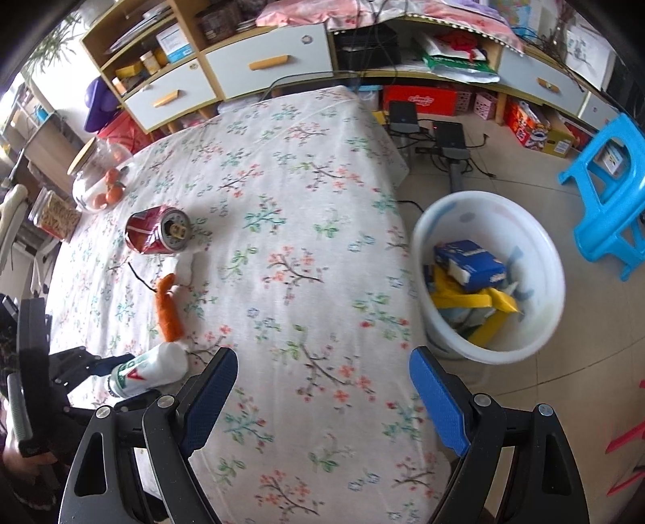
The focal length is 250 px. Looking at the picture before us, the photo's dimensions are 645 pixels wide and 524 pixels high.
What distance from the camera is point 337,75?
22.12 inches

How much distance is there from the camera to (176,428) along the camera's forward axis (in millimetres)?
58

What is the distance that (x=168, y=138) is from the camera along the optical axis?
1.166 feet

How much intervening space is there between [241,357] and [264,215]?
0.143m

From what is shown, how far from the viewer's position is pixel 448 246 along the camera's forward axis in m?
0.296

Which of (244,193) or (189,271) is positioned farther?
(244,193)

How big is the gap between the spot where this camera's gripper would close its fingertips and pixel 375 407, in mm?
78

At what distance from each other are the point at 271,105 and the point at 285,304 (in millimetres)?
341

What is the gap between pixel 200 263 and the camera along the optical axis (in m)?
0.241

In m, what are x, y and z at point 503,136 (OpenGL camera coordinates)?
(0.691, 0.568, -0.643)

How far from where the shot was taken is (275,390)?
0.184 m

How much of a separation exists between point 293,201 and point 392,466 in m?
0.259

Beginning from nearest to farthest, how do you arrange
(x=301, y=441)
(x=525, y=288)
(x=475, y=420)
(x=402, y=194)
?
1. (x=475, y=420)
2. (x=301, y=441)
3. (x=525, y=288)
4. (x=402, y=194)

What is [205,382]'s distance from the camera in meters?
0.080

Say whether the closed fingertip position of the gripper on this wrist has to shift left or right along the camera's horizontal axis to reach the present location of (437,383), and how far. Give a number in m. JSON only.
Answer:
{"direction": "right", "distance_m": 0.041}

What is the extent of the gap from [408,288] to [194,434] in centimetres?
18.3

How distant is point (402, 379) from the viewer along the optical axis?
0.564 feet

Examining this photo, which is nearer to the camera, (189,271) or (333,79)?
(189,271)

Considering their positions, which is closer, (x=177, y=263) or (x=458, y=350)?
(x=458, y=350)

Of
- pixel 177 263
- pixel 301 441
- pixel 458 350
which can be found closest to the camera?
pixel 301 441

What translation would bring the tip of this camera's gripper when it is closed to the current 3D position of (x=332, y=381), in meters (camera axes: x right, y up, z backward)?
(0.005, -0.038, -0.051)

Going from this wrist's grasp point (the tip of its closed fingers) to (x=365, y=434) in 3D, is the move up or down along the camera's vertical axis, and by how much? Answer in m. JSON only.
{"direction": "down", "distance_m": 0.077}

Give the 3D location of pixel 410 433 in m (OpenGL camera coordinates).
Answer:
(0.065, -0.113, -0.155)

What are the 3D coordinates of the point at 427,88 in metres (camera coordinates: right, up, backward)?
(0.361, 0.685, -0.613)

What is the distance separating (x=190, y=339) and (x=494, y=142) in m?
1.031

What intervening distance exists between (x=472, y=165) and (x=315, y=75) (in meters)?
0.556

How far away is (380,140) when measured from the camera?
0.386 m
